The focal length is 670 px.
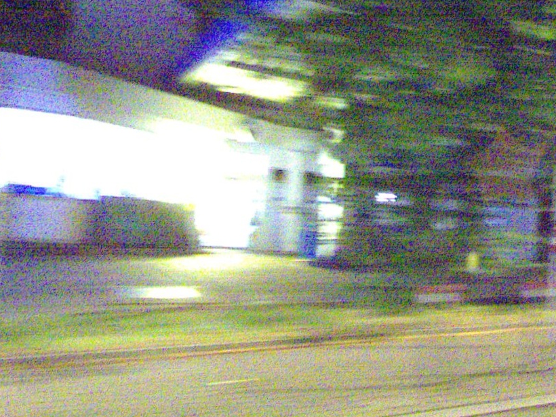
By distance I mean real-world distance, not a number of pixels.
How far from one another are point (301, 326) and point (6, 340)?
310cm

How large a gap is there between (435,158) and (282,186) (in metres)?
13.7

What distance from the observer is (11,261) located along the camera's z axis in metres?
13.9

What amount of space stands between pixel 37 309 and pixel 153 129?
1136cm

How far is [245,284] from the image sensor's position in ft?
40.7

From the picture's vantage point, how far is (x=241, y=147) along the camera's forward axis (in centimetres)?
2181

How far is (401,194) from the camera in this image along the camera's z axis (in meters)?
9.68

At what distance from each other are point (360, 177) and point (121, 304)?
11.4 feet

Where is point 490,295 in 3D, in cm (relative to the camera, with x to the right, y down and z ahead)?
(374, 147, 1132)

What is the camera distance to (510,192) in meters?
9.57

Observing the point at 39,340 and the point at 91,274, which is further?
the point at 91,274

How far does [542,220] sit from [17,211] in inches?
870

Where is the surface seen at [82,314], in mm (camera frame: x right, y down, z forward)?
(-2252, 1209, 8309)

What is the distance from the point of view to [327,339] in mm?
7747

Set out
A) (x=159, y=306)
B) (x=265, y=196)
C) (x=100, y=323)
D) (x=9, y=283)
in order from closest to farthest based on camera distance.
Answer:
(x=100, y=323) < (x=159, y=306) < (x=9, y=283) < (x=265, y=196)

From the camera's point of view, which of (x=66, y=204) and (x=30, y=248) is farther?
(x=66, y=204)

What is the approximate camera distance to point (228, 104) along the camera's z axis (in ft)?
72.1

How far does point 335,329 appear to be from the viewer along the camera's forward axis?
790cm

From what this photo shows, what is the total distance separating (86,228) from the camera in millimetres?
17546

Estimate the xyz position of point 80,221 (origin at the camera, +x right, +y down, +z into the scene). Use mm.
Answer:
(-4766, 323, 17506)

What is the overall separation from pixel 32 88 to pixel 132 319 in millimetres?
10312

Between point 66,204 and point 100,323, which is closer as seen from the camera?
point 100,323

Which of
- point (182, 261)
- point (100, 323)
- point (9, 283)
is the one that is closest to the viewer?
point (100, 323)
